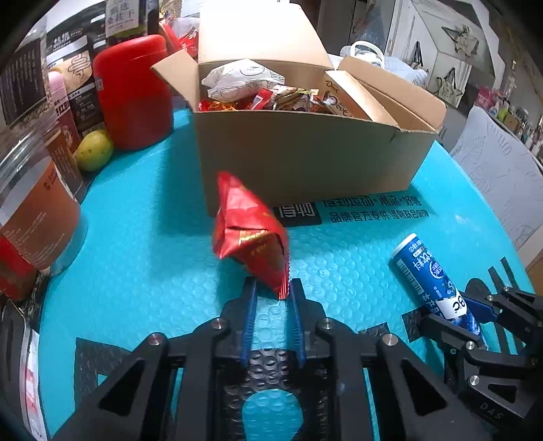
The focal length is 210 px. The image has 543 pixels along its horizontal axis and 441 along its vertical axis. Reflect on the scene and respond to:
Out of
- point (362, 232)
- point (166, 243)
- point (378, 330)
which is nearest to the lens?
point (378, 330)

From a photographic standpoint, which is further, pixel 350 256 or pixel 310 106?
pixel 310 106

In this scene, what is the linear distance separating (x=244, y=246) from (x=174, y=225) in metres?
0.09

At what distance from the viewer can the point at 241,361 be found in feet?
0.21

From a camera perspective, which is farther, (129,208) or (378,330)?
(129,208)

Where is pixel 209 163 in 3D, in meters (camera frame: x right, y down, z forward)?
(-0.038, -0.041, 0.121)

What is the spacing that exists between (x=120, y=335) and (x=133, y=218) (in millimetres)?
99

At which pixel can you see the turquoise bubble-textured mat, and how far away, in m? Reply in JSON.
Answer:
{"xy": [153, 254], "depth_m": 0.134}

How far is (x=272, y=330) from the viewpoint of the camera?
11.1cm

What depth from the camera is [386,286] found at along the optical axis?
134mm

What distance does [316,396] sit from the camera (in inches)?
3.42

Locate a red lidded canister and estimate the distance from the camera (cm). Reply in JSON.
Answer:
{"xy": [136, 91], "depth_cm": 16.4}

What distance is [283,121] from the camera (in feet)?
0.35

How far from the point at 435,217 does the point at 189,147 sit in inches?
12.14

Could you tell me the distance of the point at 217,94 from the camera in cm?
19.1

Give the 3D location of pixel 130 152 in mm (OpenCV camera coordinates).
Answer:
(-188, -103, 219)

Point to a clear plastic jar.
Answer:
(31, 210)

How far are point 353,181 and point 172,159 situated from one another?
19.2 centimetres

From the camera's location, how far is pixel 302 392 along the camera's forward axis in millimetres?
88

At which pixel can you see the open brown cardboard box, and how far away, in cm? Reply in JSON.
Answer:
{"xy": [305, 152], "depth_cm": 13.0}

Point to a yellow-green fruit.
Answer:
[93,151]

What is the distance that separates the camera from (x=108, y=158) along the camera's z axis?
0.651 feet
